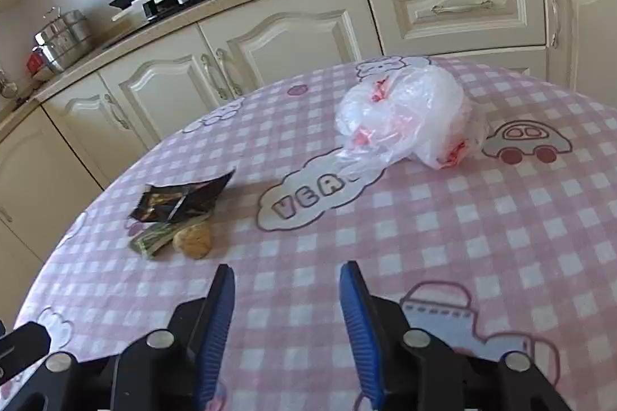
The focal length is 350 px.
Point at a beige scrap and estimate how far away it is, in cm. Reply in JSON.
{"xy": [195, 240], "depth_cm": 23.1}
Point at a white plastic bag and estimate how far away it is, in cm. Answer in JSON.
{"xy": [417, 113], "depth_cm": 19.1}
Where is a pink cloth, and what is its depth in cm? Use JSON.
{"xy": [571, 245], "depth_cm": 13.5}
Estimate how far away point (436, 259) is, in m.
0.168
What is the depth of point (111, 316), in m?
0.219
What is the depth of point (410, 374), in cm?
7.0
